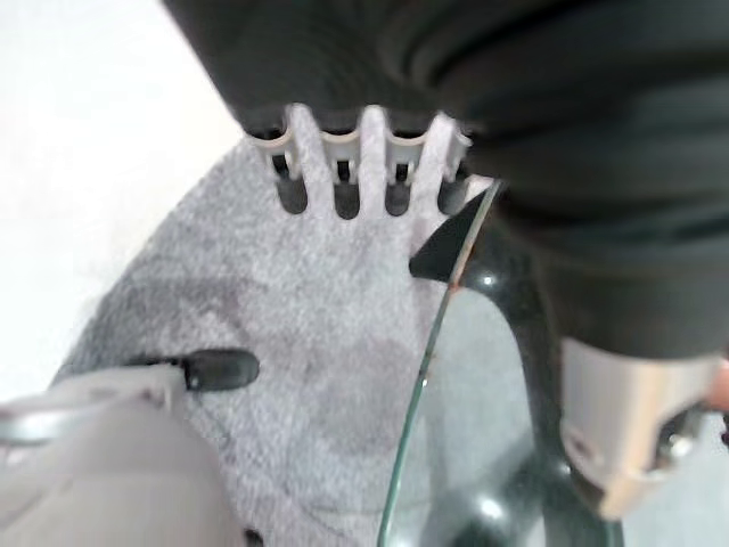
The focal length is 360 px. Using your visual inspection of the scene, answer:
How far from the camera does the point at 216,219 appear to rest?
0.645 m

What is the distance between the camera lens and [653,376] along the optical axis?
1.96 inches

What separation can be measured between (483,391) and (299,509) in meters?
0.533

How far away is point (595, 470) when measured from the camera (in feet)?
0.206

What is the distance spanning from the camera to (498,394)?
241 mm

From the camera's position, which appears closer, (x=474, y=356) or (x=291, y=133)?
(x=291, y=133)

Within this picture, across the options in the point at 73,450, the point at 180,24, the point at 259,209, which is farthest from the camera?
the point at 259,209

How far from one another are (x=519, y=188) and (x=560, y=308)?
0.84 inches

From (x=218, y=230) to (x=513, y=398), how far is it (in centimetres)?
58.8

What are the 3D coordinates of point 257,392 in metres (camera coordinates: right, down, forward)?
(-0.208, 0.173, 0.623)

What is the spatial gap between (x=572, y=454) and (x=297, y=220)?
682mm

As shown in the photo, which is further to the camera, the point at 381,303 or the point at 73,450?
the point at 381,303

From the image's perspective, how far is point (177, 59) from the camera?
26.06 inches

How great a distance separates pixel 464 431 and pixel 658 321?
0.212 metres

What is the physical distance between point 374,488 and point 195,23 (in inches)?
29.59

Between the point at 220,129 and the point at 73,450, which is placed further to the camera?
the point at 220,129

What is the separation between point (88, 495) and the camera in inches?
7.58

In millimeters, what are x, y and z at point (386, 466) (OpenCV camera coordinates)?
(23, 340, 697)

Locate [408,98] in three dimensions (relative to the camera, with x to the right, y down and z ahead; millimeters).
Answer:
(7, -42, 74)

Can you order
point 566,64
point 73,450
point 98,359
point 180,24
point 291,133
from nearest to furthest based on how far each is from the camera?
1. point 566,64
2. point 180,24
3. point 291,133
4. point 73,450
5. point 98,359

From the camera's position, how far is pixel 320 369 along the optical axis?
66.9cm

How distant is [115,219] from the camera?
1.959 ft

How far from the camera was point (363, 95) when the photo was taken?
0.248 feet
